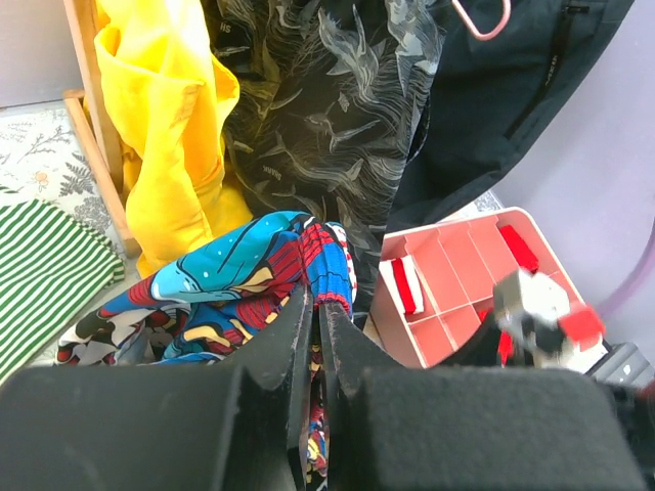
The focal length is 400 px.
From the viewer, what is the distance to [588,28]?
38.3 cm

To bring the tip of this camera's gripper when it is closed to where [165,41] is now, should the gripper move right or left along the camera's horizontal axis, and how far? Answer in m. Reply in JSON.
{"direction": "left", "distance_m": 0.066}

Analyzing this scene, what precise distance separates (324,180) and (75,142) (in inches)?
14.95

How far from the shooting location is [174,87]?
183 mm

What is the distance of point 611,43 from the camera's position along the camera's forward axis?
1.881 ft

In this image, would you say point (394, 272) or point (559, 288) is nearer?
point (559, 288)

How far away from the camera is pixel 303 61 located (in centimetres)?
33.1

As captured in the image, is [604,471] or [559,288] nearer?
[604,471]

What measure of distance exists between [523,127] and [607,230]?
0.327 metres

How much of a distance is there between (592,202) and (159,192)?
69.8 cm

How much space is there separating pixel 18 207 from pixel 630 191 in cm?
84.3

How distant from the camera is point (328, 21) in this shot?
296mm

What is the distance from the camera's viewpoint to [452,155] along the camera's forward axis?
22.71 inches

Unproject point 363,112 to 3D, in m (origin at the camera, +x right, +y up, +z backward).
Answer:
(0.035, 0.110, -0.320)

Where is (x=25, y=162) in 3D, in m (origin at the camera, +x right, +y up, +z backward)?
(-0.380, 0.113, -0.512)

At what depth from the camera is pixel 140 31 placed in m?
0.183

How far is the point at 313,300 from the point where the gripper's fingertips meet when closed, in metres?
0.018

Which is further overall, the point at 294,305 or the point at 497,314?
the point at 497,314

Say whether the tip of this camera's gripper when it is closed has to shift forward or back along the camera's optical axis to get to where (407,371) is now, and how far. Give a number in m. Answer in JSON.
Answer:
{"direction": "back", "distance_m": 0.113}

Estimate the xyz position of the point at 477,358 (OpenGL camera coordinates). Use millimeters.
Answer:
(126, -87, -320)

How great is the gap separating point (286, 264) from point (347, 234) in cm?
25.2

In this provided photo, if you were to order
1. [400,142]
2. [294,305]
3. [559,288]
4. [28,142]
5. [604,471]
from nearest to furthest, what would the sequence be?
[604,471]
[294,305]
[559,288]
[400,142]
[28,142]

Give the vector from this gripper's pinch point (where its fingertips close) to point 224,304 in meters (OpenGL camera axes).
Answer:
(-0.044, -0.008, -0.043)

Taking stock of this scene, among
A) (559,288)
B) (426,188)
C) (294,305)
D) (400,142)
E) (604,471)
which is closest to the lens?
(604,471)

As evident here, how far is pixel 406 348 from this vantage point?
1.589 feet

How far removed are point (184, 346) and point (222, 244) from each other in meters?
0.066

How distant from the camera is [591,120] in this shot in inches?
24.59
